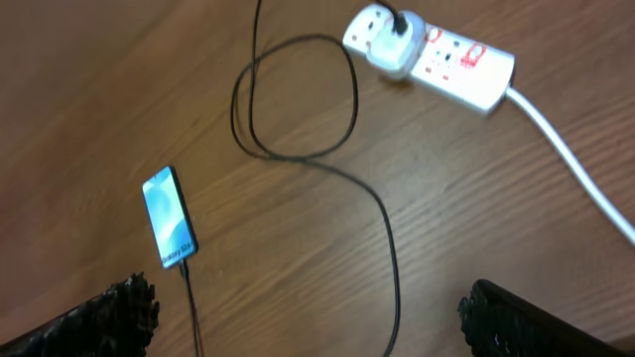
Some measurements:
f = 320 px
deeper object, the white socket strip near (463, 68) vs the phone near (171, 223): the phone
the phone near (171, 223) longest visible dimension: 6.1 in
